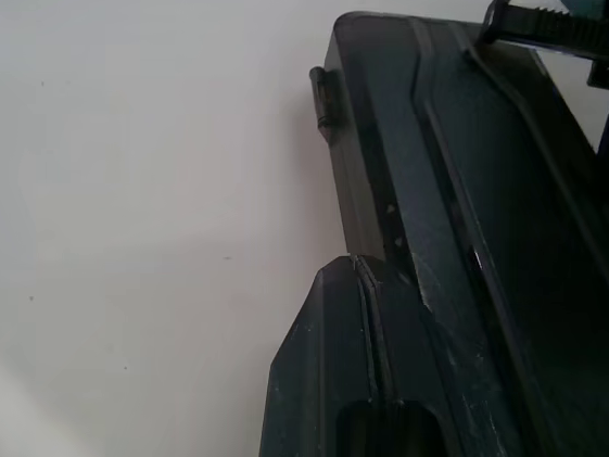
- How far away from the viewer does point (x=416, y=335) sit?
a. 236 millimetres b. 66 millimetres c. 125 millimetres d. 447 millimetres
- b
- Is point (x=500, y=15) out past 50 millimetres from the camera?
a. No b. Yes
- b
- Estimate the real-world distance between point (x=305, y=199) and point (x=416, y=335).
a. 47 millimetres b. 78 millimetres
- b
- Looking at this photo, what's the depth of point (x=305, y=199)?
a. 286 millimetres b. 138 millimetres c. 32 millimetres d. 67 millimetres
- b
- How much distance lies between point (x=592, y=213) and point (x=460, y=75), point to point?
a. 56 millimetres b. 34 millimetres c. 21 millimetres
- a
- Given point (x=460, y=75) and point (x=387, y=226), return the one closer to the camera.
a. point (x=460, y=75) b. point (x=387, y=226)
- b
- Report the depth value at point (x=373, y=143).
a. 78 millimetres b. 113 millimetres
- b
